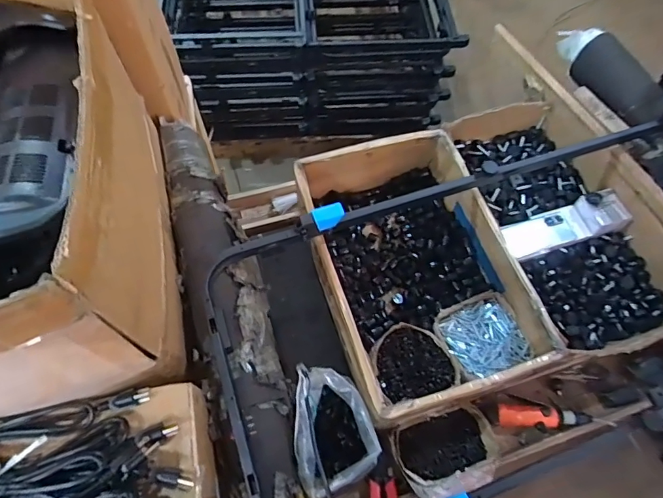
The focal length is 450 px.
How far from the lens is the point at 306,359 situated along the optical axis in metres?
0.881

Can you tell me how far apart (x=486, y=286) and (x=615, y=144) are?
0.431 m

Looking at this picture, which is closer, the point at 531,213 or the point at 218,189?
the point at 218,189

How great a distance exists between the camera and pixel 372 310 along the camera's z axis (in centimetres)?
93.2

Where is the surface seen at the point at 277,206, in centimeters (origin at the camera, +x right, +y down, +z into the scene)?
(-13.1, -10.5, 109.9)

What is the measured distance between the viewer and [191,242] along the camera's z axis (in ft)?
2.704

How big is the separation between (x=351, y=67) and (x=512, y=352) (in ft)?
4.441

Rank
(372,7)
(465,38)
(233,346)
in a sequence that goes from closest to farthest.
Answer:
(233,346) → (465,38) → (372,7)

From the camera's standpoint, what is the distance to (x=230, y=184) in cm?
199.7

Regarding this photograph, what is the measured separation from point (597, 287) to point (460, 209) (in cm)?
33.5

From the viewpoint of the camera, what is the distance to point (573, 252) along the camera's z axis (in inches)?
38.17

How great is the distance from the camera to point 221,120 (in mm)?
1836

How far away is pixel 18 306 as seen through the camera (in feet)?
1.291

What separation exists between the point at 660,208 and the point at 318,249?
2.344 ft

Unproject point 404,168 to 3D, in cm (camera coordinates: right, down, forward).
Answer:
(17.4, -19.2, 105.4)

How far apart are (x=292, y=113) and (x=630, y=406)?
144.4cm

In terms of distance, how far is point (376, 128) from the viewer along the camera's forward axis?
1.988 meters

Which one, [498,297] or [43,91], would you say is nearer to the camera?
[43,91]

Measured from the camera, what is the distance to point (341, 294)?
2.563 ft

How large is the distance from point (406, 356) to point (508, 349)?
0.194m

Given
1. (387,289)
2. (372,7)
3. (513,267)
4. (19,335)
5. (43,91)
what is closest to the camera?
(19,335)

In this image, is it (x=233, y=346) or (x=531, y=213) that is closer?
(x=233, y=346)

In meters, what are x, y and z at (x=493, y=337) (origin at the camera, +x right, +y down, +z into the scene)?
(0.317, 0.172, 0.863)
